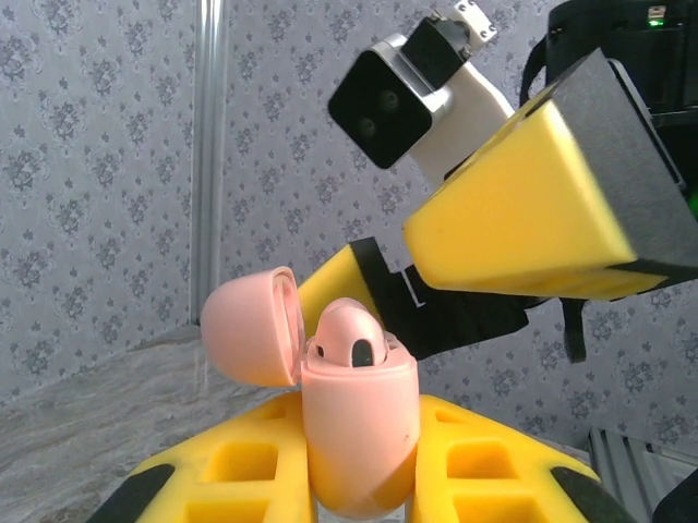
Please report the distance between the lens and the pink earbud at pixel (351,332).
7.2 cm from the camera.
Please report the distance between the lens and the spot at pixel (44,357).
60.3 cm from the camera.
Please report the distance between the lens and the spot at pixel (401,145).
18.2 cm from the camera.
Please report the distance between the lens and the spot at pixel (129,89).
64.7 cm from the camera.
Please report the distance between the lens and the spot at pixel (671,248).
8.6 cm from the camera.
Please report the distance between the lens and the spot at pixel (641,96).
18.4 cm from the camera.
